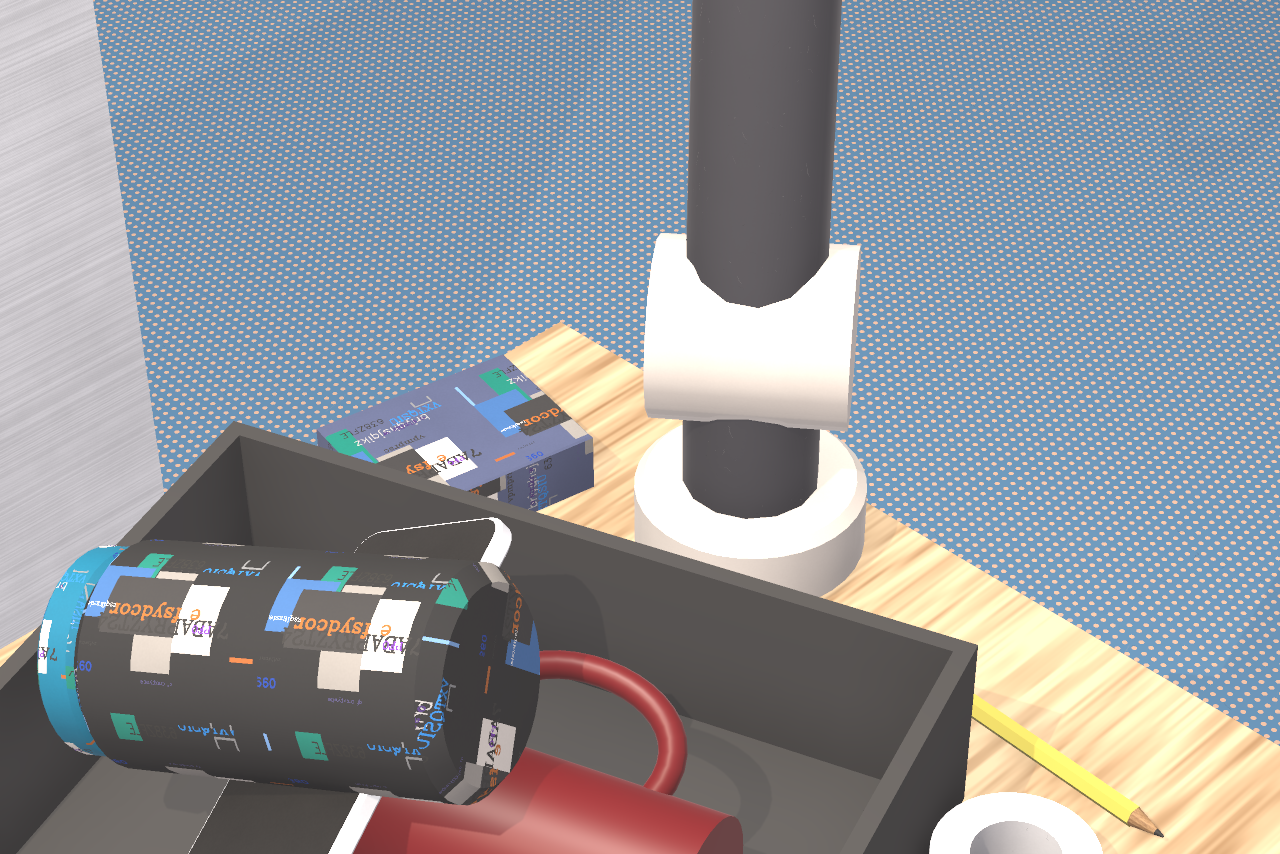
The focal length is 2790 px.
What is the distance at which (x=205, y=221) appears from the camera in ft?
8.05

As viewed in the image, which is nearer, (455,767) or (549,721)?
(455,767)

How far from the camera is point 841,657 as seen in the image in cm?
98.6

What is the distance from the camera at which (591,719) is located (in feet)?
3.41

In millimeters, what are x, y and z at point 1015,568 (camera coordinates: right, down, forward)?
(280, 105, 2082)

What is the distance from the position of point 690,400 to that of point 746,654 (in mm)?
100

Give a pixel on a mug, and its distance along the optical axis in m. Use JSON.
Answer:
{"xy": [569, 795], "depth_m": 0.915}

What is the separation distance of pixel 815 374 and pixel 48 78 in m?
0.58

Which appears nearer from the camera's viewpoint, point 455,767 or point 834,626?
point 455,767

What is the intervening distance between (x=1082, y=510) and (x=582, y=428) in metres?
1.06

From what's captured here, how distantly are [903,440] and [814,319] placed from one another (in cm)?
119.3

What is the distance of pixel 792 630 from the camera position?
989mm

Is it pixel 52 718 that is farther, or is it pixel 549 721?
pixel 549 721

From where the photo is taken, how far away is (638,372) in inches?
47.71

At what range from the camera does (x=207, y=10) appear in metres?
2.75

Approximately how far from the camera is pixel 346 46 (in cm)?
269.0

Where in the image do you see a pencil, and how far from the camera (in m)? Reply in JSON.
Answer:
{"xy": [1062, 766], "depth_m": 1.011}

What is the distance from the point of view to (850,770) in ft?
3.33

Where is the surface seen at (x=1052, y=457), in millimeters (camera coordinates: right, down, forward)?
(323, 24, 2186)
